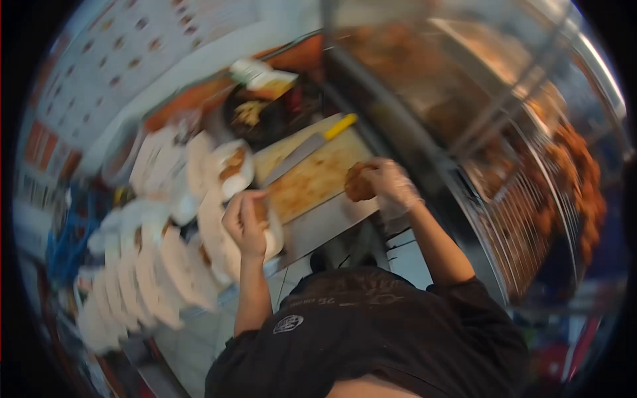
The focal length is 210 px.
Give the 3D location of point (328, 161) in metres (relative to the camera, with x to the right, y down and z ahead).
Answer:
(0.008, -0.115, 0.600)

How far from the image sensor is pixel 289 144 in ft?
2.022

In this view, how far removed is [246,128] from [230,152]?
3.75 inches

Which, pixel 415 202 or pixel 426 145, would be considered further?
pixel 426 145

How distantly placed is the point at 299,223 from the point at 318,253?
0.863 meters

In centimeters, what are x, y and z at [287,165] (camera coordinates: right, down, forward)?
(-11.5, -10.3, 60.2)

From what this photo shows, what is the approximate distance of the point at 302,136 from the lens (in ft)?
2.053

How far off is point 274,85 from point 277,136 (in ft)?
0.579

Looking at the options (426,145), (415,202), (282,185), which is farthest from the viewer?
(282,185)

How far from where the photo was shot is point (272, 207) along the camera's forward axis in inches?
21.97

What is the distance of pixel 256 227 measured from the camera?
0.949ft

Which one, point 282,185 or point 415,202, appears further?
point 282,185

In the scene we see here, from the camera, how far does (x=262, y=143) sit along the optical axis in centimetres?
61.0

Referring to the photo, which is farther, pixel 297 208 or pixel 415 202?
pixel 297 208

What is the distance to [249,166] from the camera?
571 mm

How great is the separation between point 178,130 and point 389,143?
710mm

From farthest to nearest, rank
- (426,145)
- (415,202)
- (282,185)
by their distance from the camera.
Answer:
(282,185), (426,145), (415,202)

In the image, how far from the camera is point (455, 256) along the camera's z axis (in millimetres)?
293

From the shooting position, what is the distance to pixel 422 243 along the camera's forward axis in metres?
0.343

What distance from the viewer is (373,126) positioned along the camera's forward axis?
63.2 centimetres

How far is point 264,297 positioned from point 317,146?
457 millimetres

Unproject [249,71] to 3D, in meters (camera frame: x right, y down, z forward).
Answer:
(-0.265, -0.445, 0.568)

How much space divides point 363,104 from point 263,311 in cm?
65.7
